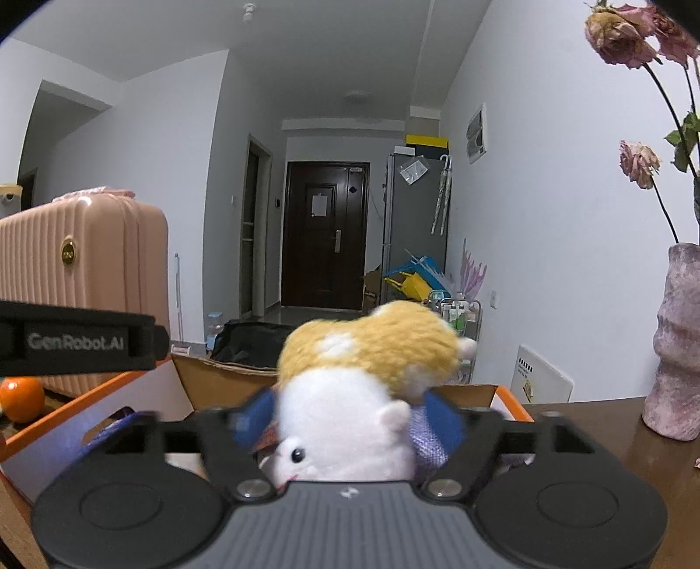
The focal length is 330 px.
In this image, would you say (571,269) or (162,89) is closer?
(571,269)

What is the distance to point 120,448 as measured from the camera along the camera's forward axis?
0.064 m

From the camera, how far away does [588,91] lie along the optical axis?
61.1 cm

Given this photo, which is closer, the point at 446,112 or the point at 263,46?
the point at 263,46

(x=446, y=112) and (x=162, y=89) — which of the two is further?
(x=446, y=112)

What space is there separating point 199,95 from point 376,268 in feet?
9.919

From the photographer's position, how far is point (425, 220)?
2701 mm

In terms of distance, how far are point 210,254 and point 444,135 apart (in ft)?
8.032

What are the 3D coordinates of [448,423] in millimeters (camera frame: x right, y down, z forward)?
(31, 34, 97)

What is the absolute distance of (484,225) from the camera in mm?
1760

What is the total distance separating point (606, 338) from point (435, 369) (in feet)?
2.773

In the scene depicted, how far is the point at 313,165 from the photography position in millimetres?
4257

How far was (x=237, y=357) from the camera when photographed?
3.664 ft

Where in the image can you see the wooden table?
[613,438]

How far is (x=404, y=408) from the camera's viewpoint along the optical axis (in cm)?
10.9

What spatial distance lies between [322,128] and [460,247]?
9.526ft

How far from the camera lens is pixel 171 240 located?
237.4cm

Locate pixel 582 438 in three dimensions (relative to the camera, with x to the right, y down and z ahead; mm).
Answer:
(63, 34, 68)
